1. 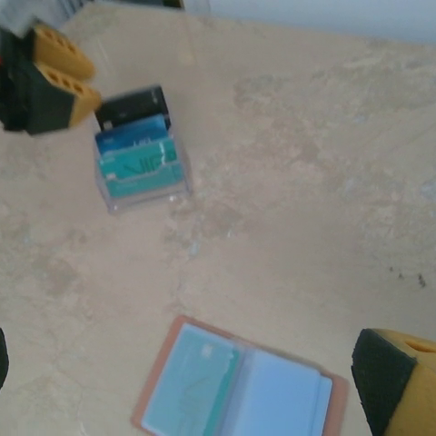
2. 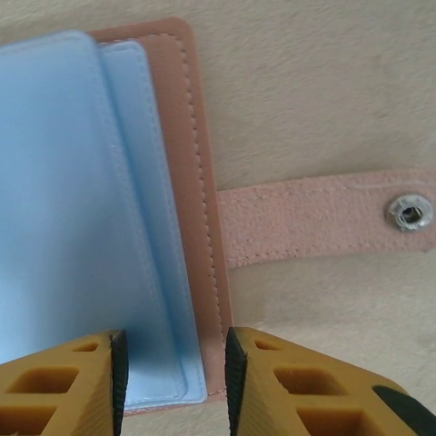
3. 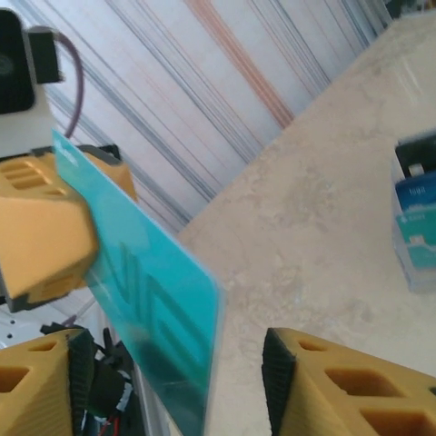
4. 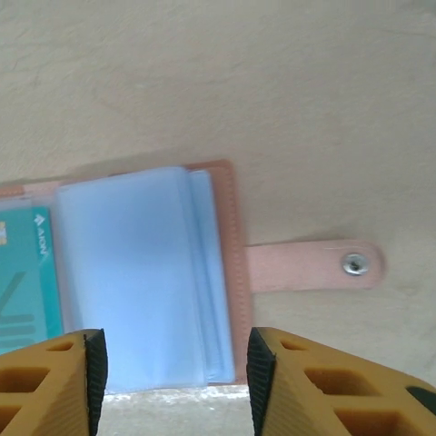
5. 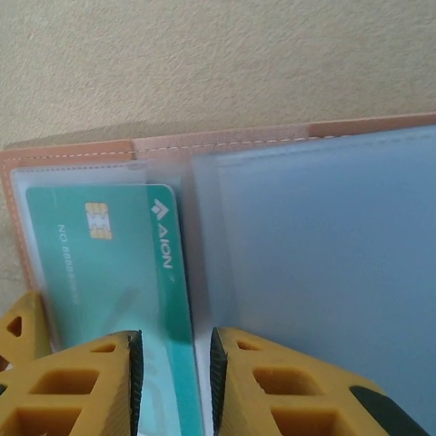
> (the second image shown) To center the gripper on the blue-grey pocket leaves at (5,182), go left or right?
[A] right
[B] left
B
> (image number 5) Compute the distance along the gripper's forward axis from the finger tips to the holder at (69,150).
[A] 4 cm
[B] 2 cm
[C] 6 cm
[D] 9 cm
A
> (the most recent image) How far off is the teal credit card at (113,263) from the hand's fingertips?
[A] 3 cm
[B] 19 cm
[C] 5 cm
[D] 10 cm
A
